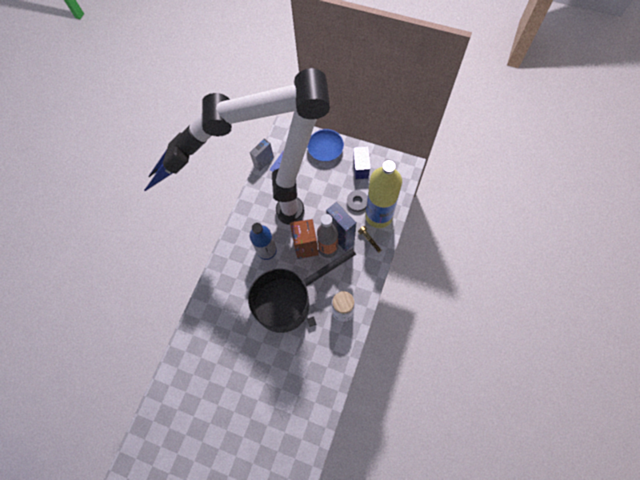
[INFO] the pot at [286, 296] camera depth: 1.39 m
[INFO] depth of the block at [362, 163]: 1.47 m
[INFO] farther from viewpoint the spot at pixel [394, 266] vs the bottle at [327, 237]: The spot at pixel [394, 266]
